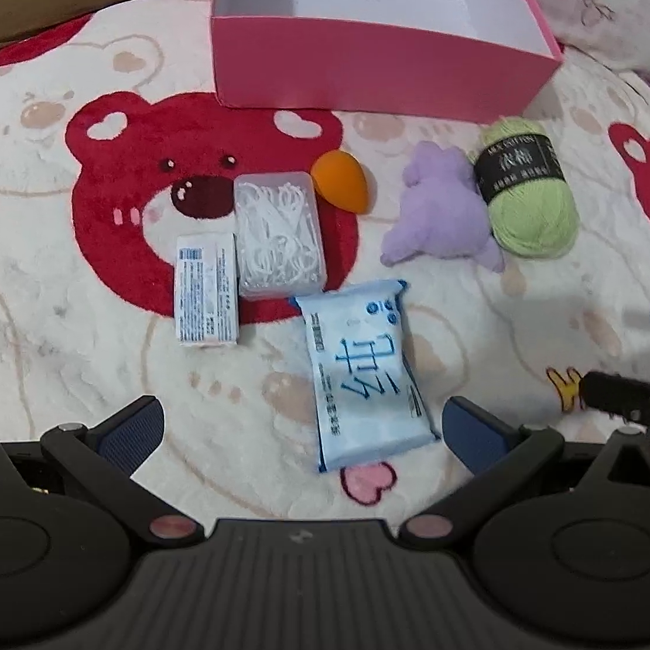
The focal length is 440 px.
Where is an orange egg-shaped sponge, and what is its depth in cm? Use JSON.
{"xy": [342, 180], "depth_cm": 31.4}
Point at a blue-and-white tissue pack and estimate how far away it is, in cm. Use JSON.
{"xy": [367, 373], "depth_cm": 27.7}
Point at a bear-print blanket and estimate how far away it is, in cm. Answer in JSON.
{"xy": [1, 288], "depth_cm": 29.0}
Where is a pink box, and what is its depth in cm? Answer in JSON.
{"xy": [382, 69], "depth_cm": 29.4}
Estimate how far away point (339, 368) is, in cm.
27.9
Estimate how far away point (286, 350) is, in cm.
29.8
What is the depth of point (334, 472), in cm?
27.3
